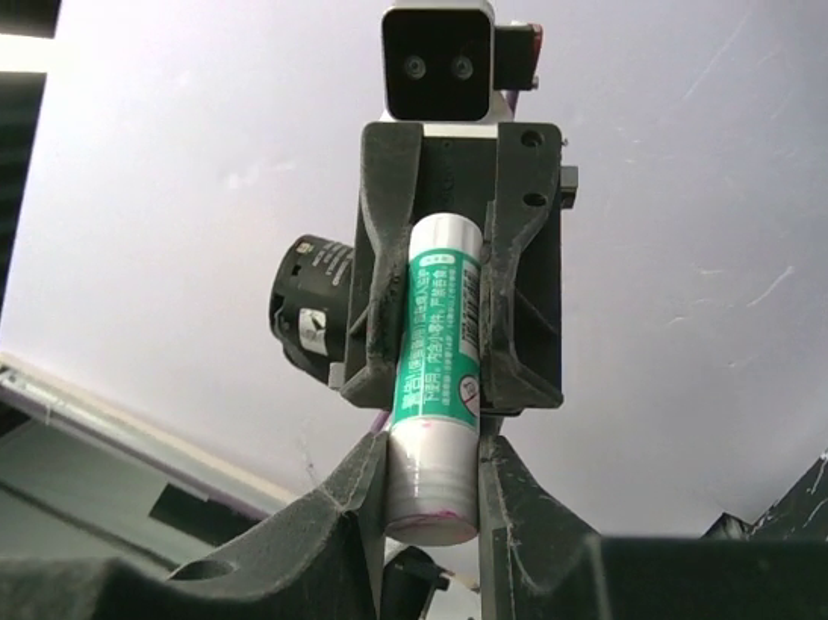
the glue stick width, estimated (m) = 0.018
